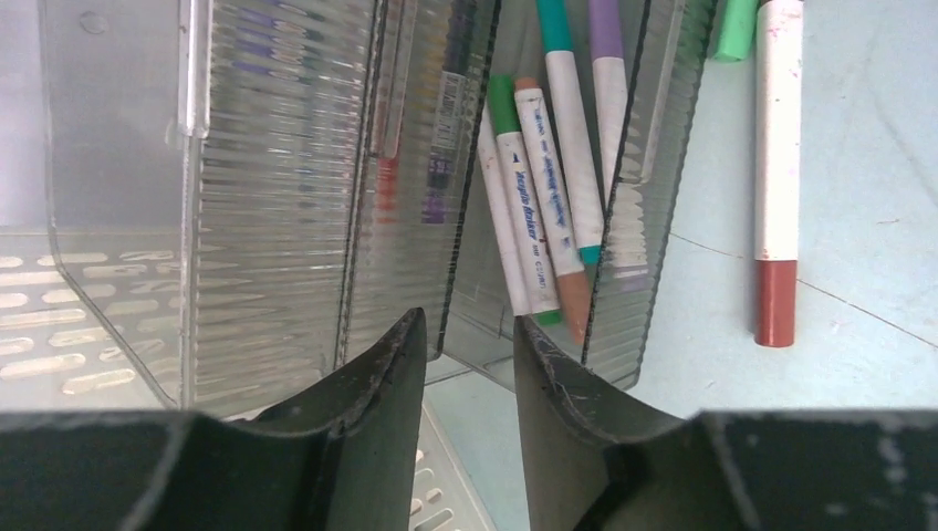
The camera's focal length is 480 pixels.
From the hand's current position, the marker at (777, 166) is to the right.
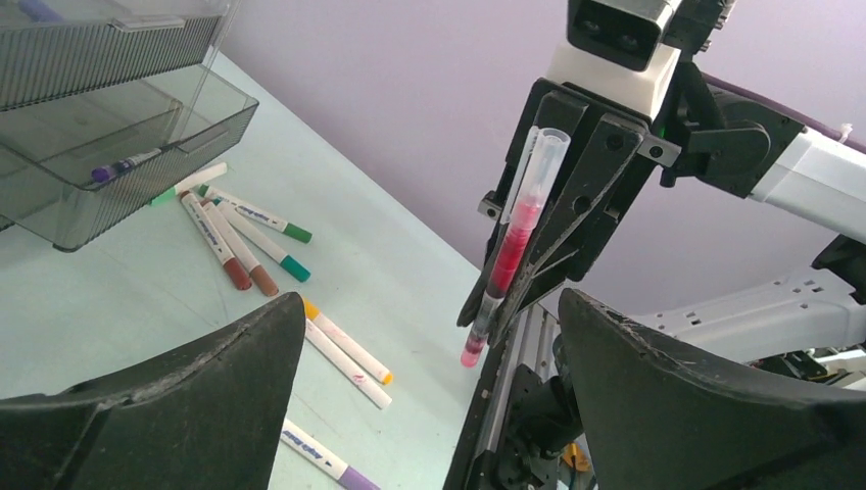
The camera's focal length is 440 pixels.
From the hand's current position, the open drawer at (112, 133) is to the left.
